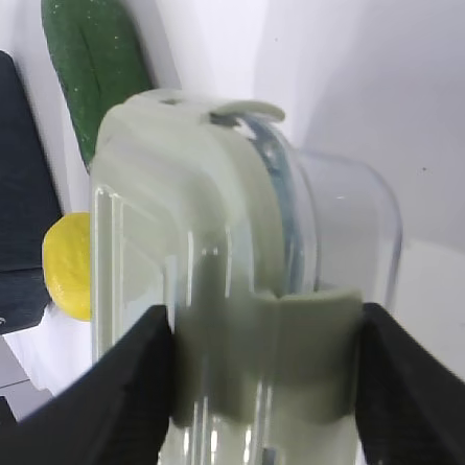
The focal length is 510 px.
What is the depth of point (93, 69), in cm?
24.7
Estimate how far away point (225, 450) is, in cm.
10.1
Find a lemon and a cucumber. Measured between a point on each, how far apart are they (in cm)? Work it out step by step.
Lemon: pixel (67, 239), depth ≈ 30.3 cm
Cucumber: pixel (90, 33), depth ≈ 25.1 cm
Difference across the image ≈ 10.6 cm
Depth difference = 30.3 - 25.1 = 5.2 cm
Distance = sqrt(difference across the image^2 + depth difference^2) = sqrt(10.6^2 + 5.2^2) = 11.8 cm
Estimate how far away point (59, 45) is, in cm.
25.7
